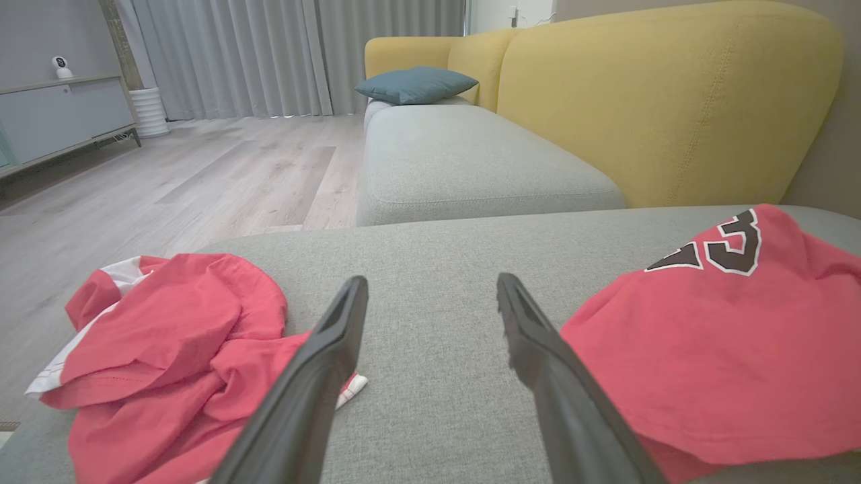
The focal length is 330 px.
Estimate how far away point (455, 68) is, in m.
2.306
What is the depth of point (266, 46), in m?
3.079
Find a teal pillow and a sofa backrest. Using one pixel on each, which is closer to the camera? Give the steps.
Teal pillow: at (422, 85), depth ≈ 158.0 cm
Sofa backrest: at (680, 93), depth ≈ 58.6 cm
Depths: 58.6 < 158.0
Closer: sofa backrest
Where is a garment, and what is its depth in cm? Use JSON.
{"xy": [716, 338], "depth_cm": 22.1}
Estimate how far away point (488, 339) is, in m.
0.261
